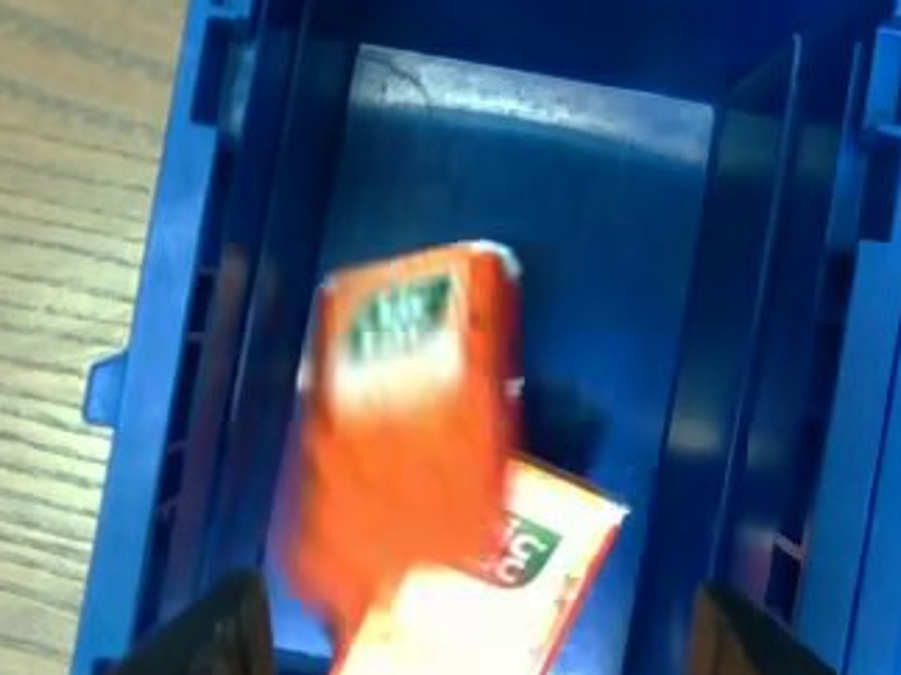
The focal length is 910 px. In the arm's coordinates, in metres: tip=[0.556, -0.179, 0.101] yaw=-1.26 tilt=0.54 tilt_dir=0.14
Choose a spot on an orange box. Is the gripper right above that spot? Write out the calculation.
Orange box: at (439, 670)
Going straight down, the gripper lands at: (450, 527)
Offset right in the image ≈ -0.002 m
Offset up in the image ≈ -0.028 m
Image right, in the arm's axes = (cos(yaw), sin(yaw)) = (cos(-1.26), sin(-1.26)) = (0.306, -0.952)
Image up, in the arm's axes = (-sin(yaw), cos(yaw)) = (0.952, 0.306)
Move = offset right * image right + offset up * image up = -0.002 * (0.306, -0.952) + (-0.028) * (0.952, 0.306) = (-0.027, -0.007) m
Goal = tip + move = (0.556, -0.179) + (-0.027, -0.007) = (0.529, -0.186) m
Length of the move = sqrt((-0.027)^2 + (-0.007)^2) = 0.028 m
Lined up (within 0.02 m)? 0.028 >= 0.02, so no
